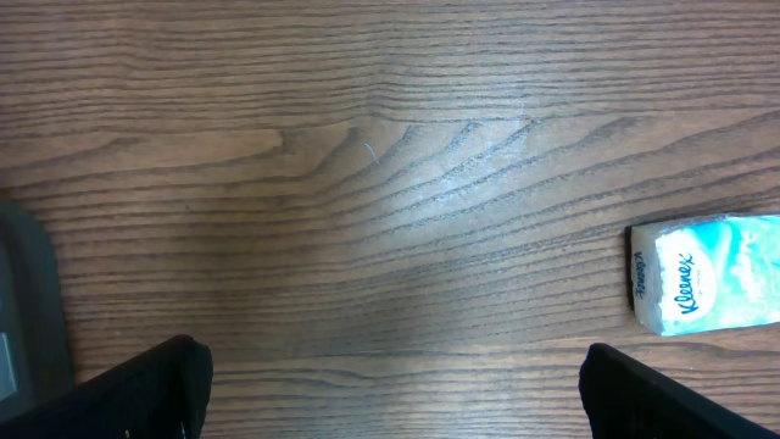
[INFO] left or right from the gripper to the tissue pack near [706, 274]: right
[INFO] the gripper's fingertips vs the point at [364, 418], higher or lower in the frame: higher
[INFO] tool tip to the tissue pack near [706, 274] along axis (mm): 84
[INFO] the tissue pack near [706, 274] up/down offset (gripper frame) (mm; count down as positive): 32
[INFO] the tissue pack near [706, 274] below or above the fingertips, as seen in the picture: above
